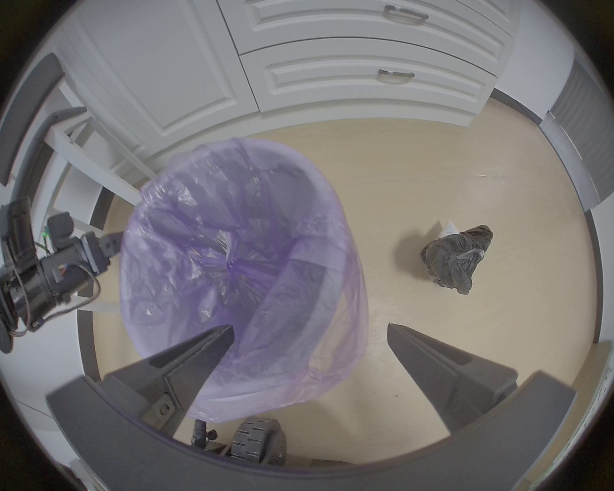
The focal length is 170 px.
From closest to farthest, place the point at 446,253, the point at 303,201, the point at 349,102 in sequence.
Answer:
the point at 303,201 → the point at 446,253 → the point at 349,102

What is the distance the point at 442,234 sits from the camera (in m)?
0.28

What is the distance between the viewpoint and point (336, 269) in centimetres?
9.3

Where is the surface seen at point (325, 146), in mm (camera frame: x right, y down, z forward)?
(53, -285, 432)

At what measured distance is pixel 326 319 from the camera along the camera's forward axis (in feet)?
0.29

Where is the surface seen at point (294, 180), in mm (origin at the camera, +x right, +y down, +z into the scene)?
(-11, -55, 132)

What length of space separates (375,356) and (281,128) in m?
0.68

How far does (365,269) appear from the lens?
32.4 cm

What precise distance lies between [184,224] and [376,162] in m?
0.45

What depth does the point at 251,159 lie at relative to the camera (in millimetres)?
145

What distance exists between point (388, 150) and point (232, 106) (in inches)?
18.54

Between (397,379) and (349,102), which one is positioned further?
(349,102)

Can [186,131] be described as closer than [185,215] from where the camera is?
No

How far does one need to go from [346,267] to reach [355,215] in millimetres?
292

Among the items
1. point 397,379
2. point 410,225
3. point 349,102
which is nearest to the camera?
point 397,379

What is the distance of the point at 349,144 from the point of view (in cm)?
42.5

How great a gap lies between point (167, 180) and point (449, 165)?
0.65m

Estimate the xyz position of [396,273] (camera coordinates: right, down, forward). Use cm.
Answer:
(18.4, 5.6, 31.3)

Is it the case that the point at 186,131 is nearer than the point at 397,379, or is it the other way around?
the point at 397,379

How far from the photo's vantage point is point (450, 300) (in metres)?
0.28

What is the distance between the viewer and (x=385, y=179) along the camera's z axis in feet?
1.24

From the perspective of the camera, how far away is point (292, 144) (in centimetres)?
45.0

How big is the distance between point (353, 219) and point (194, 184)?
30.5 cm
